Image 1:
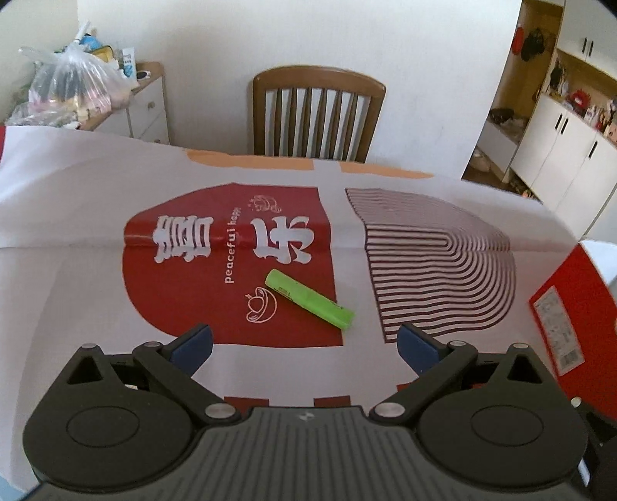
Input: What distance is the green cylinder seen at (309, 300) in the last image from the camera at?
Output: Approx. 0.240 m.
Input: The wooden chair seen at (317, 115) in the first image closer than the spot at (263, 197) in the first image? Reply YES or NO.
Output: NO.
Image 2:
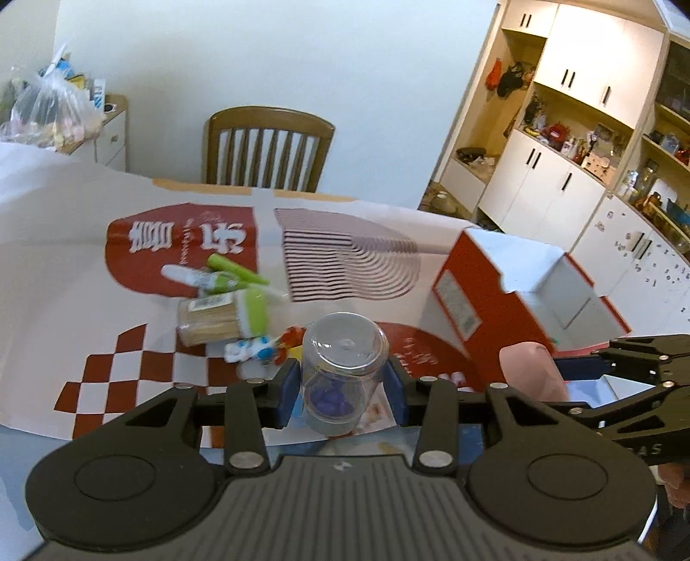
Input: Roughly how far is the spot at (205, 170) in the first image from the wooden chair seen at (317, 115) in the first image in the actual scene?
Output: Approx. 0.735 m.
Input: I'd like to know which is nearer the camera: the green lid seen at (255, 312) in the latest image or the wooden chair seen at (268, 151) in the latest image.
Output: The green lid.
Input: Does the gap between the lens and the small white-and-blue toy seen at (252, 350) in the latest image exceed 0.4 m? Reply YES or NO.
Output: NO.
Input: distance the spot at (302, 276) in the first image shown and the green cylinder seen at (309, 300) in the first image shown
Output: Approx. 0.035 m.
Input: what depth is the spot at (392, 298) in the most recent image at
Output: Approx. 0.430 m.
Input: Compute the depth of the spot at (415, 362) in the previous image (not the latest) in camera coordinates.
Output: Approx. 0.115 m.
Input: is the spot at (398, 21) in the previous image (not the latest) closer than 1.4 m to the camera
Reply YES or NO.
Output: YES.
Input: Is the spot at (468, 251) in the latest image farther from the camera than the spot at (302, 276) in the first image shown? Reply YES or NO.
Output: YES.
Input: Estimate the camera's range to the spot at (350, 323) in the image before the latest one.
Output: Approx. 0.242 m.
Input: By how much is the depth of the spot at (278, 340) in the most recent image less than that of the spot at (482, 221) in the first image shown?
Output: 0.061 m.
